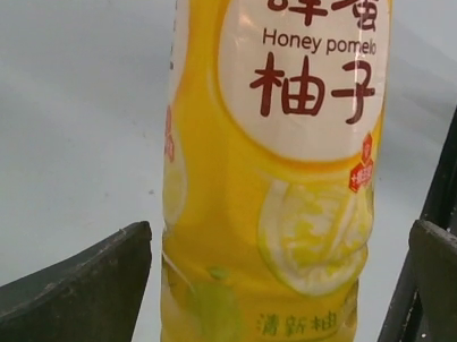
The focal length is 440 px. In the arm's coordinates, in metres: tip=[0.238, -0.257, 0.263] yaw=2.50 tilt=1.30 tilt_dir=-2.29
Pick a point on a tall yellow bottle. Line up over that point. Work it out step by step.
Tall yellow bottle: at (279, 66)
Where the gripper would land: (279, 229)
Offset right in the picture ≈ -0.015 m
Offset up in the picture ≈ 0.023 m
Picture right, in the arm's axes = (cos(yaw), sin(yaw)) = (cos(2.50), sin(2.50)) = (-0.801, 0.598)
Picture up, in the arm's axes = (-sin(yaw), cos(yaw)) = (-0.598, -0.801)
Move = offset right * picture right + offset up * picture up = -0.015 * (-0.801, 0.598) + 0.023 * (-0.598, -0.801) = (-0.002, -0.027) m
Goal = tip + move = (0.238, -0.257) + (-0.002, -0.027) = (0.236, -0.284) m
Length of the move = sqrt((-0.002)^2 + (-0.027)^2) = 0.027 m
Lined up before moving (within 0.02 m)? 0.027 >= 0.02, so no
